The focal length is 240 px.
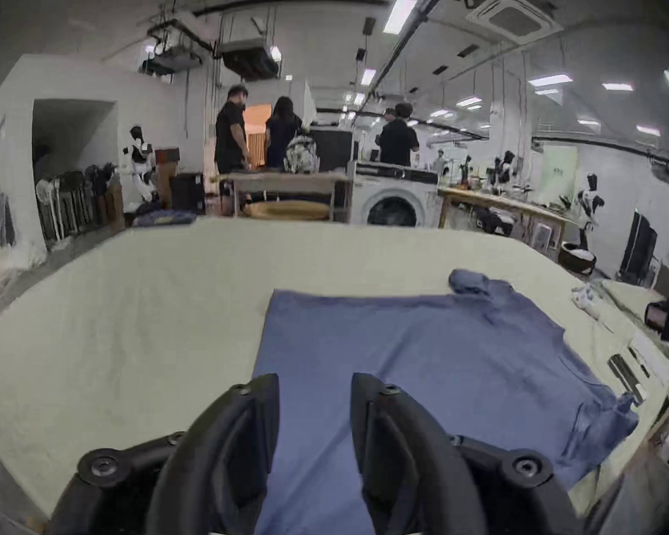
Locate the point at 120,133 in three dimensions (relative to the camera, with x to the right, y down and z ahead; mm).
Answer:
(-3987, -2625, 2819)

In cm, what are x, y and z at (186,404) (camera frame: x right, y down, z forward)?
(-18.2, 17.3, 22.9)

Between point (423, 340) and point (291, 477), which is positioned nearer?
point (291, 477)

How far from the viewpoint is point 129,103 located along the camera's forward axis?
110.34 inches

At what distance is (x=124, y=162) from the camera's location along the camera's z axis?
2.379m

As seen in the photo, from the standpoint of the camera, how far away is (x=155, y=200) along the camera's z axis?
285.4 cm

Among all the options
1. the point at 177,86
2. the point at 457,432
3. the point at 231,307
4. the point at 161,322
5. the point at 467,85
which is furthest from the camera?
the point at 467,85

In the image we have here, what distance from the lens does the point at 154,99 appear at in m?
3.485

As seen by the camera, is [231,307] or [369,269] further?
[369,269]

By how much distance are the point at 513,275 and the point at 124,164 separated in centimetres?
436.9

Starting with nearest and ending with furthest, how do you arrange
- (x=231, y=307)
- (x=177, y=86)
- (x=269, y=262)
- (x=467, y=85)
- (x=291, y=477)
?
(x=291, y=477) < (x=231, y=307) < (x=269, y=262) < (x=177, y=86) < (x=467, y=85)

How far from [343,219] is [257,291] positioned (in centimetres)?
138.0

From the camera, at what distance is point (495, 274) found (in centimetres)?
68.5

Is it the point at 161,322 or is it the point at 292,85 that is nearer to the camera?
the point at 161,322

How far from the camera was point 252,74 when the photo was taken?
14.653 feet

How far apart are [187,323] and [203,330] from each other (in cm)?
4.0

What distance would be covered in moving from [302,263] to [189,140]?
6.281m

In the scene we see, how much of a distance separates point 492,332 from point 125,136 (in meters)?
5.722

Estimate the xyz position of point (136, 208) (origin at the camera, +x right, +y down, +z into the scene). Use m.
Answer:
(-2.870, -0.883, 2.631)

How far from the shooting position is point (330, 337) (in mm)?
388

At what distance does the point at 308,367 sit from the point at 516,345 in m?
0.412

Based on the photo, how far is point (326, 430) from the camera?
23.9 cm

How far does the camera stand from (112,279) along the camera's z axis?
0.428 meters
